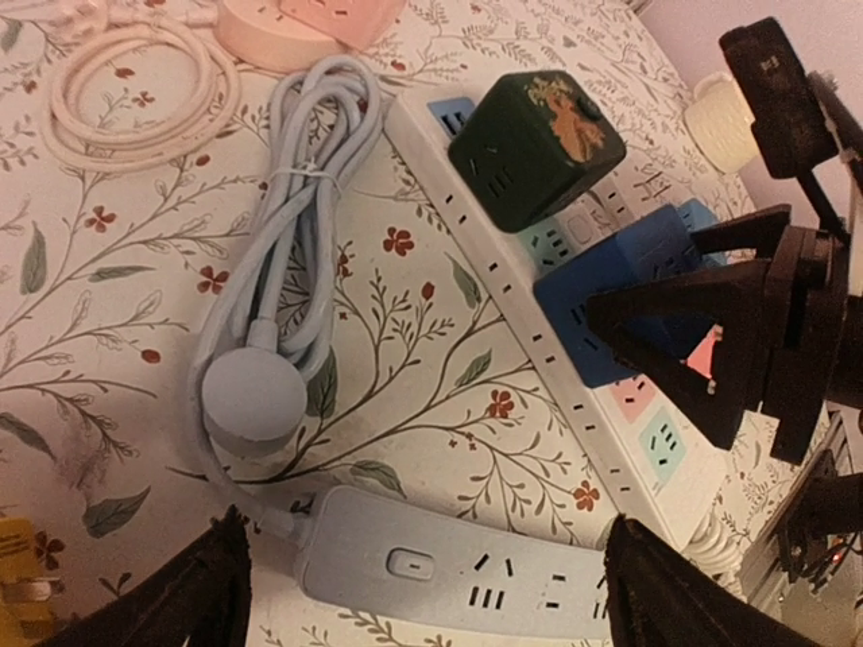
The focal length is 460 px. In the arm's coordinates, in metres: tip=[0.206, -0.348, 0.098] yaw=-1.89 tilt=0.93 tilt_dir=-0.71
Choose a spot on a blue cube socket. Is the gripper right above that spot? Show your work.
Blue cube socket: pixel (651, 250)
Going straight down, the gripper lands at: (346, 529)
Gap right in the image ≈ 0.102 m
Gap up in the image ≈ 0.104 m
Image right, in the arm's axes = (cos(yaw), sin(yaw)) = (cos(-1.89), sin(-1.89)) = (-0.314, -0.949)
Image up, in the arm's axes = (-sin(yaw), cos(yaw)) = (0.949, -0.314)
Move = gap right × image right + gap up × image up = 0.102 × (-0.314, -0.949) + 0.104 × (0.949, -0.314) = (0.067, -0.129) m
New position = tip + move = (0.206, -0.348) + (0.067, -0.129) = (0.273, -0.477) m
Distance to move = √(0.067² + (-0.129)²) = 0.145 m
Lined up (within 0.02 m)? 0.145 ≥ 0.02, so no
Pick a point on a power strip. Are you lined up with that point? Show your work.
Power strip: pixel (382, 556)
Going straight down, the gripper lands at: (346, 529)
Gap right in the image ≈ 0.013 m
Gap up in the image ≈ -0.010 m
Image right, in the arm's axes = (cos(yaw), sin(yaw)) = (cos(-1.89), sin(-1.89)) = (-0.314, -0.949)
Image up, in the arm's axes = (-sin(yaw), cos(yaw)) = (0.949, -0.314)
Move = gap right × image right + gap up × image up = 0.013 × (-0.314, -0.949) + (-0.010) × (0.949, -0.314) = (-0.014, -0.009) m
New position = tip + move = (0.206, -0.348) + (-0.014, -0.009) = (0.192, -0.357) m
Distance to move = √((-0.014)² + (-0.009)²) = 0.017 m
Lined up (within 0.02 m)? 0.017 < 0.02, so yes
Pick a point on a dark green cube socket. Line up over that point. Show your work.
Dark green cube socket: pixel (537, 142)
Going straight down, the gripper lands at: (346, 529)
Gap right in the image ≈ 0.056 m
Gap up in the image ≈ 0.150 m
Image right, in the arm's axes = (cos(yaw), sin(yaw)) = (cos(-1.89), sin(-1.89)) = (-0.314, -0.949)
Image up, in the arm's axes = (-sin(yaw), cos(yaw)) = (0.949, -0.314)
Move = gap right × image right + gap up × image up = 0.056 × (-0.314, -0.949) + 0.150 × (0.949, -0.314) = (0.125, -0.100) m
New position = tip + move = (0.206, -0.348) + (0.125, -0.100) = (0.331, -0.448) m
Distance to move = √(0.125² + (-0.100)²) = 0.160 m
Lined up before moving (within 0.02 m)? 0.160 ≥ 0.02, so no
